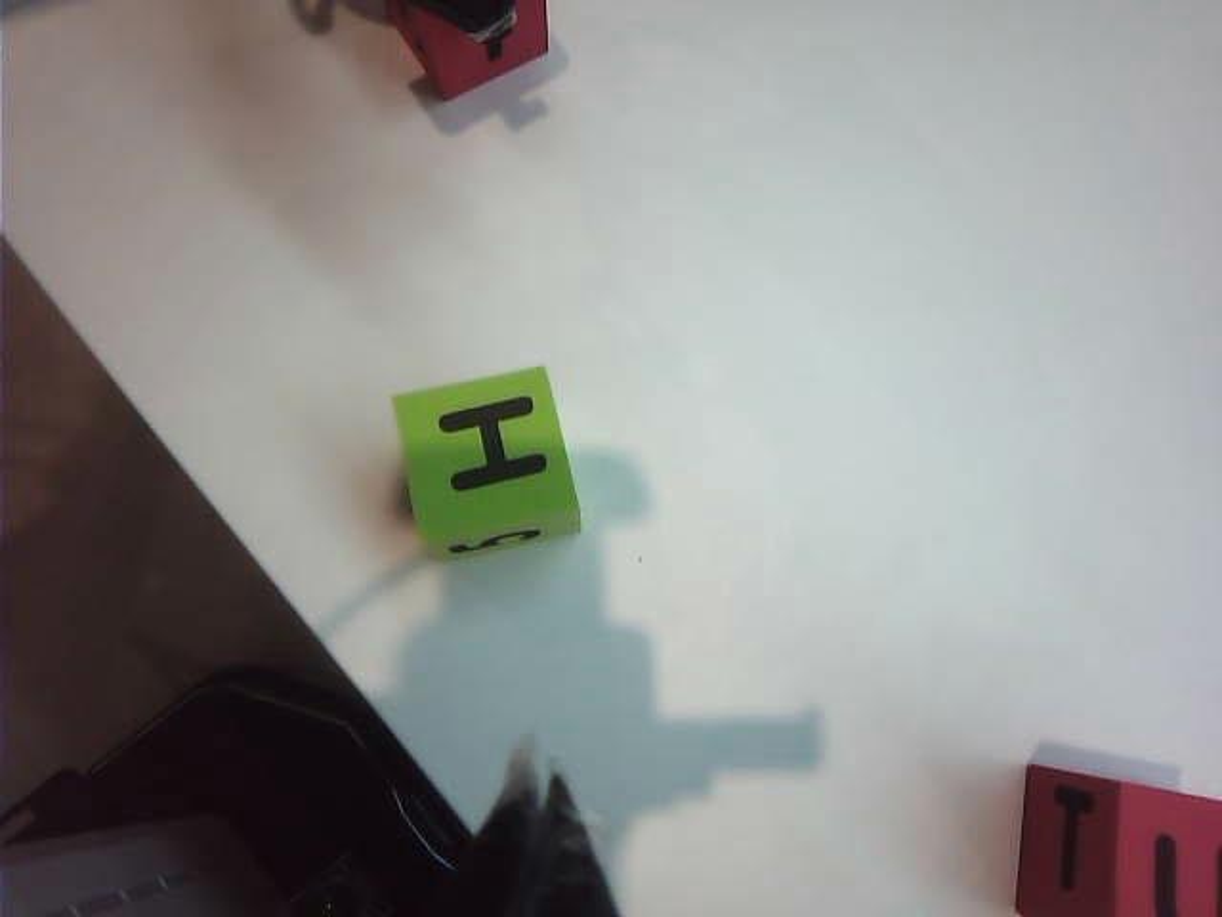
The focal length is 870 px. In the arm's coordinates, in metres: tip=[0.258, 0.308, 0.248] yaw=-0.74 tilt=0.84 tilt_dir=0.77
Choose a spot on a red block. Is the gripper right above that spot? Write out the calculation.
Red block: at (461, 62)
Spot straight below the gripper: (561, 739)
Offset right in the image: about -0.051 m
Offset up in the image: about 0.257 m
Image right, in the arm's axes = (cos(yaw), sin(yaw)) = (cos(-0.74), sin(-0.74)) = (0.738, -0.674)
Image up, in the arm's axes = (-sin(yaw), cos(yaw)) = (0.674, 0.738)
Move = offset right * image right + offset up * image up = -0.051 * (0.738, -0.674) + 0.257 * (0.674, 0.738) = (0.136, 0.224) m
New position = tip + move = (0.258, 0.308) + (0.136, 0.224) = (0.394, 0.532) m
Distance to move = sqrt(0.136^2 + 0.224^2) = 0.262 m
Lined up (within 0.02 m)? 0.262 >= 0.02, so no
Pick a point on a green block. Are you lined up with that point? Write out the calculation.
Green block: at (489, 476)
Spot straight below the gripper: (561, 739)
Offset right in the image: about -0.026 m
Offset up in the image: about 0.080 m
Image right, in the arm's axes = (cos(yaw), sin(yaw)) = (cos(-0.74), sin(-0.74)) = (0.738, -0.674)
Image up, in the arm's axes = (-sin(yaw), cos(yaw)) = (0.674, 0.738)
Move = offset right * image right + offset up * image up = -0.026 * (0.738, -0.674) + 0.080 * (0.674, 0.738) = (0.035, 0.077) m
New position = tip + move = (0.258, 0.308) + (0.035, 0.077) = (0.293, 0.385) m
Distance to move = sqrt(0.035^2 + 0.077^2) = 0.085 m
Lined up (within 0.02 m)? 0.085 >= 0.02, so no
